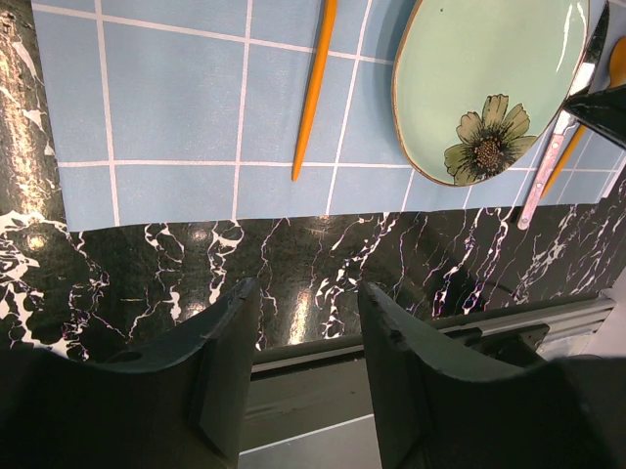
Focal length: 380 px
Q1. Rotating the image by a half turn, which half holds the pale green flower-printed plate at pixel (485,67), left or right?
A1. Left

Q2. Is the claim 'the pale green flower-printed plate at pixel (485,67) is not on the left side of the photo' correct?
A2. Yes

